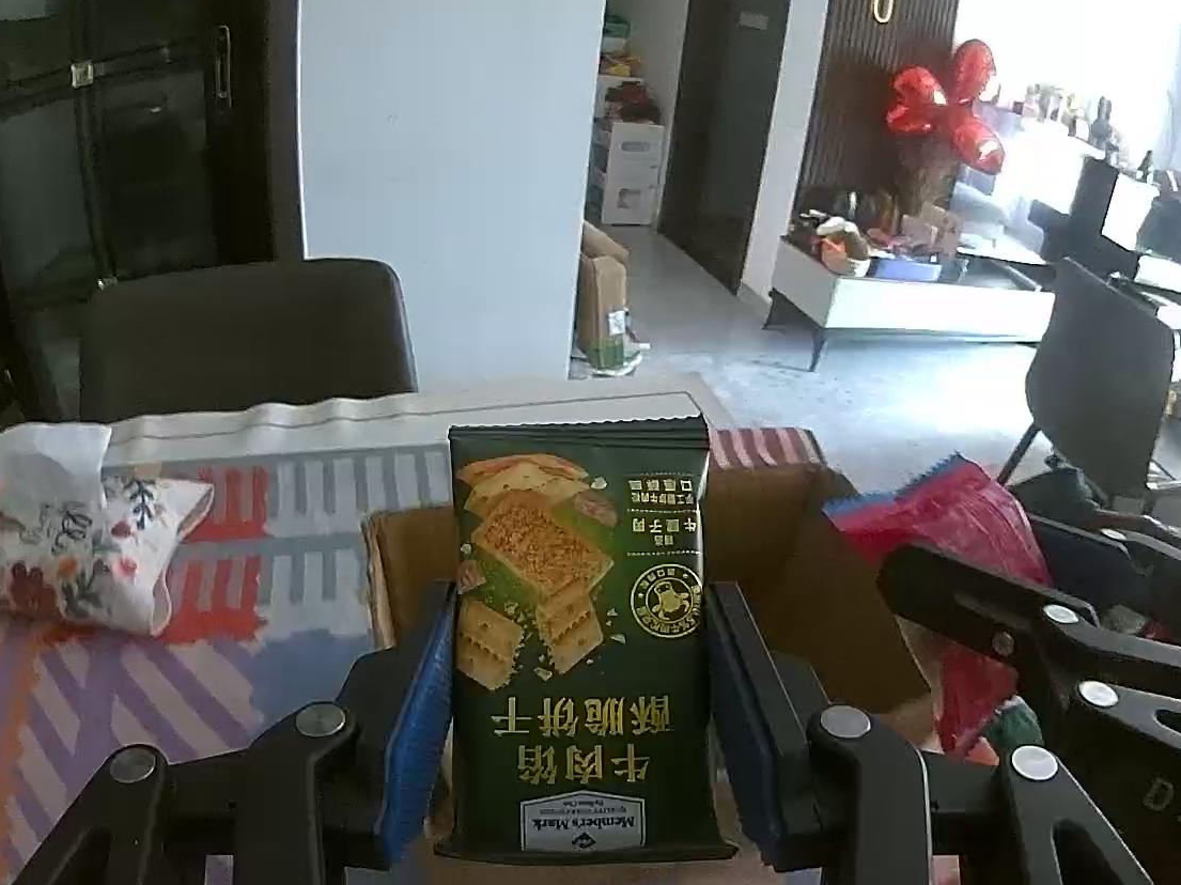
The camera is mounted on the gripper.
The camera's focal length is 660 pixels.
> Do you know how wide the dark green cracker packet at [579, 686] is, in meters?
0.042 meters
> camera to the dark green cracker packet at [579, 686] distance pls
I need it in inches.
4.0 inches
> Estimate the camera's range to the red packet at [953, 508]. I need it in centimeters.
14.4 centimeters
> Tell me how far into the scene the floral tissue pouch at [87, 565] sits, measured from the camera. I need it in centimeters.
33.0 centimeters
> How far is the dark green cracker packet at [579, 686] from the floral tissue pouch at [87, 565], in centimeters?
39.4 centimeters
